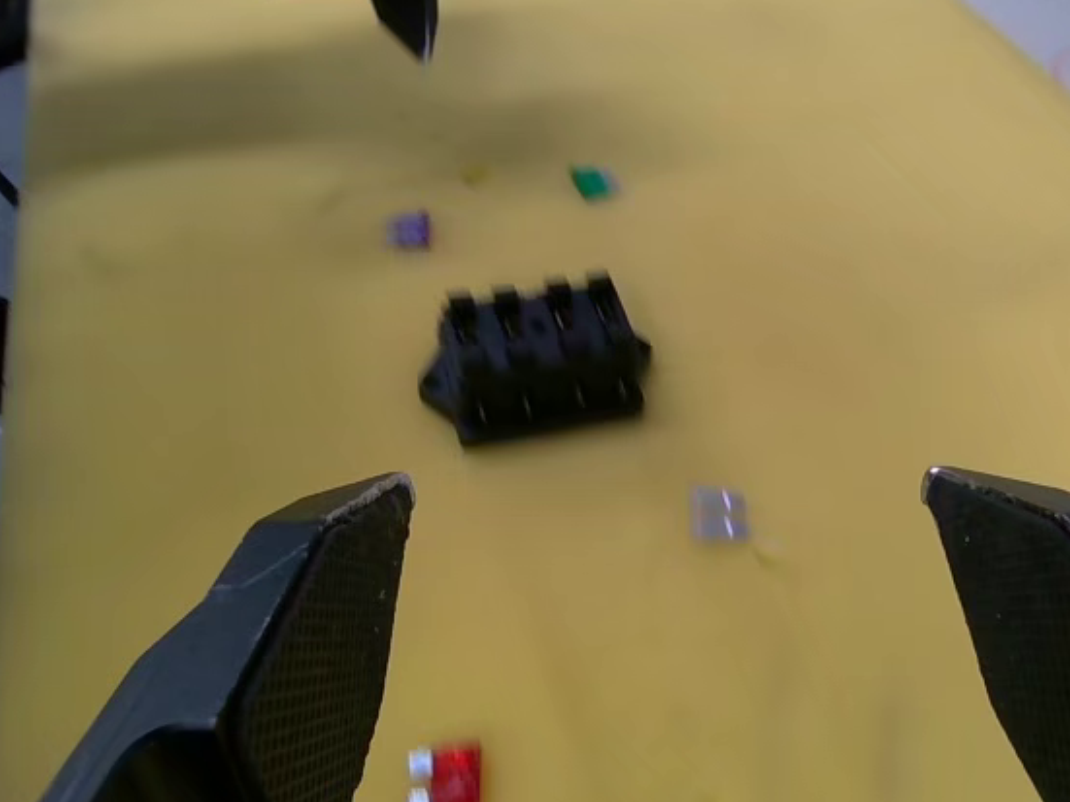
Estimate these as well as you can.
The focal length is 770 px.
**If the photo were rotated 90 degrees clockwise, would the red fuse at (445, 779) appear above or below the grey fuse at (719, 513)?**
above

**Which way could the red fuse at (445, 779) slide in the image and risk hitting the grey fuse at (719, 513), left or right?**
right

